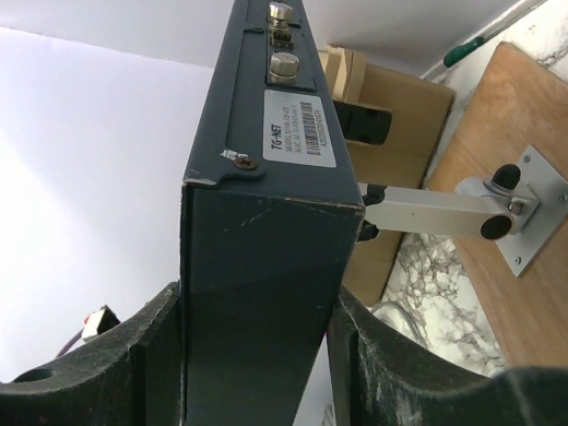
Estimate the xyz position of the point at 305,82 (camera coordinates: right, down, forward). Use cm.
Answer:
(0.8, -4.8, 15.9)

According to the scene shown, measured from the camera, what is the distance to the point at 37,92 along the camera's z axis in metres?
0.935

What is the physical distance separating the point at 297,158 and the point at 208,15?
28.73 inches

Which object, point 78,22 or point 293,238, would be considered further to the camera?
point 78,22

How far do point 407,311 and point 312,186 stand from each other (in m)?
0.633

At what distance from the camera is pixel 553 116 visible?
0.426 m

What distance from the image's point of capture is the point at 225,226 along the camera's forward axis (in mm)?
104

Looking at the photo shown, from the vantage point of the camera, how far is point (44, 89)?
93.7 cm

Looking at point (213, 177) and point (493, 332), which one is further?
point (493, 332)

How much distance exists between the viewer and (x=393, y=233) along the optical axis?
0.752 metres

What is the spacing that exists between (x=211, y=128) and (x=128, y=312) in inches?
37.25

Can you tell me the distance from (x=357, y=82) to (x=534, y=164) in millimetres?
285

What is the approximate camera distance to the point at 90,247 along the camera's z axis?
3.130ft

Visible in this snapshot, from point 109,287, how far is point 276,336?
0.930 metres

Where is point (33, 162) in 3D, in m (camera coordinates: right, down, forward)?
(-0.552, -0.112, 0.935)

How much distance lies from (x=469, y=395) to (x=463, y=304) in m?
0.543

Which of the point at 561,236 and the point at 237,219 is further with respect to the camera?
the point at 561,236

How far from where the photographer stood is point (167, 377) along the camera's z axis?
104 mm

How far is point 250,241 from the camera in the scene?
0.107 m

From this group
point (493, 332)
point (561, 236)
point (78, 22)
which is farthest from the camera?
point (78, 22)

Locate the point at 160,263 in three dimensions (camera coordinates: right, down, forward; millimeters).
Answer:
(-285, 117, 977)

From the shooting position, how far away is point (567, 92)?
414 millimetres

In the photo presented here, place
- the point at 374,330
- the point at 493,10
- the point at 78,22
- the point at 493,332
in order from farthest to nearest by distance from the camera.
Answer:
1. the point at 78,22
2. the point at 493,10
3. the point at 493,332
4. the point at 374,330
